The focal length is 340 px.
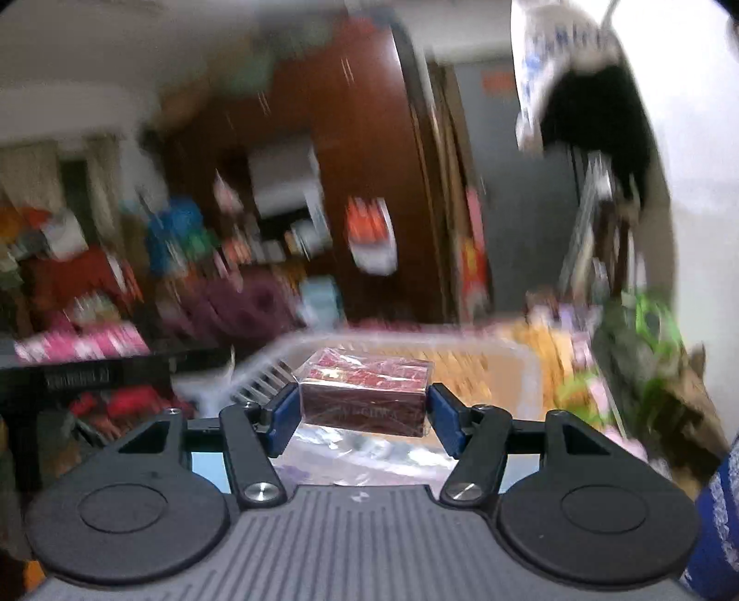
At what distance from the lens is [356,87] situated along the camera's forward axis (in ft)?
6.940

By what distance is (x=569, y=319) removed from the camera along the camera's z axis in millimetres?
1267

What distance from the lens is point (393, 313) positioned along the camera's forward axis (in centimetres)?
259.1

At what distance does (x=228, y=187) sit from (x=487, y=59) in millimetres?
2631

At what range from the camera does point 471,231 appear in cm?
253.6

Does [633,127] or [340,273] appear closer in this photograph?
[633,127]

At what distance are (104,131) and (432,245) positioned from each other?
3.789m

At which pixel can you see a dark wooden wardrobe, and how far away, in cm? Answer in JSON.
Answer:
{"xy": [370, 162], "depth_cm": 229.3}

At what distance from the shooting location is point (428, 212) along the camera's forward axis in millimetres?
2263

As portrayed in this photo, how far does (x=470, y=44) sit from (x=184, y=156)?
2912 mm

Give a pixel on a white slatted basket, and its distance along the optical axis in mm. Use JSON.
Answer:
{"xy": [259, 379], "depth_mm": 363}

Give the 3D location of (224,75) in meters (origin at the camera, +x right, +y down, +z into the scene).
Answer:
(-1.315, -2.142, 2.440)

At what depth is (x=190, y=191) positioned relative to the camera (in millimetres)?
3058

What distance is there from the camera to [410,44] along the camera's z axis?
224.4cm

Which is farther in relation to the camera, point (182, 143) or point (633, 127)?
point (182, 143)

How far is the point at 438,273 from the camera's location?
7.794 ft

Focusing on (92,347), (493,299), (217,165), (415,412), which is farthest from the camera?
(217,165)

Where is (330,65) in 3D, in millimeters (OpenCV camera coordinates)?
(-271, -1820, 2109)

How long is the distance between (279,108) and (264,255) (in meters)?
1.324
